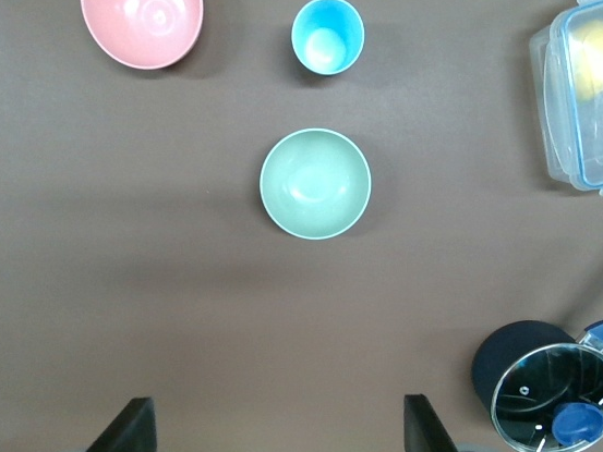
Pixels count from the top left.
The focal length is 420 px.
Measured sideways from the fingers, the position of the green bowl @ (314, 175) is 2 centimeters right.
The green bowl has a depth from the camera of 56 centimeters.
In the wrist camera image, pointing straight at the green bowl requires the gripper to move up.
